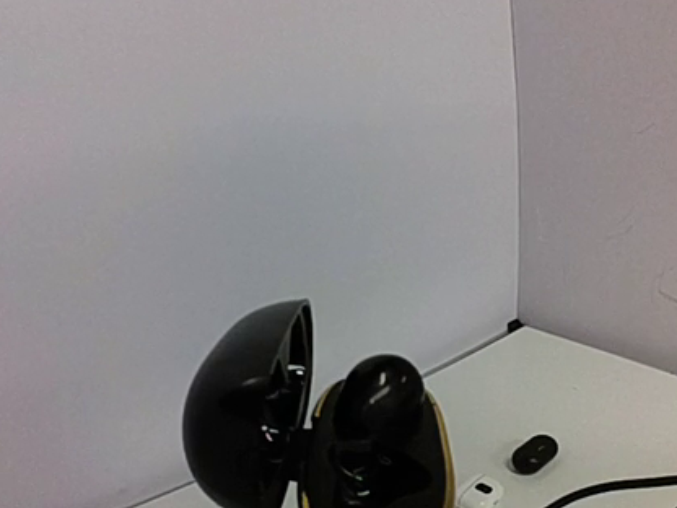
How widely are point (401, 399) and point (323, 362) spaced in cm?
68.2

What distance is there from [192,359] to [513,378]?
475mm

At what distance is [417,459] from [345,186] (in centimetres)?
65.7

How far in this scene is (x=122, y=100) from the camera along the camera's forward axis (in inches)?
20.86

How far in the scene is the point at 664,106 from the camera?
706mm

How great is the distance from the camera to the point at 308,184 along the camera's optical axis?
2.262 feet

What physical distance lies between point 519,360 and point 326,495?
2.772 ft

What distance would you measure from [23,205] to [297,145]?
327mm

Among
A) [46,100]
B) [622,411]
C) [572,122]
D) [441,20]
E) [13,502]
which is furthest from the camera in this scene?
[572,122]

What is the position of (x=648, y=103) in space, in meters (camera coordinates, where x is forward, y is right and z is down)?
(0.725, 0.463, -0.233)

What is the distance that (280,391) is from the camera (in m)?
0.088

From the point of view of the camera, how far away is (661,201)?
0.746 m

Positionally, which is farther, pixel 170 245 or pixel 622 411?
pixel 622 411

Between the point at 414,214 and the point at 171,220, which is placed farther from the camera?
the point at 414,214

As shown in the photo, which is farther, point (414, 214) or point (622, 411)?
point (414, 214)

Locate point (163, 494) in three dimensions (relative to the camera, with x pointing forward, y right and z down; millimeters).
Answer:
(629, -223, 298)

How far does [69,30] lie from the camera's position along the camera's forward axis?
18.88 inches

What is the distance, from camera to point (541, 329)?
994mm

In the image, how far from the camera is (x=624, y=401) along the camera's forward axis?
696 millimetres

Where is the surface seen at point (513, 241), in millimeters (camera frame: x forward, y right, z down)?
(980, 319, -24)

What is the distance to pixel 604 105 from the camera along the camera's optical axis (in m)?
0.788

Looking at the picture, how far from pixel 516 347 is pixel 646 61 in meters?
0.516

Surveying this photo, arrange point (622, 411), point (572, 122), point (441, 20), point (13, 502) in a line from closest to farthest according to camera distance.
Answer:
point (13, 502)
point (622, 411)
point (441, 20)
point (572, 122)
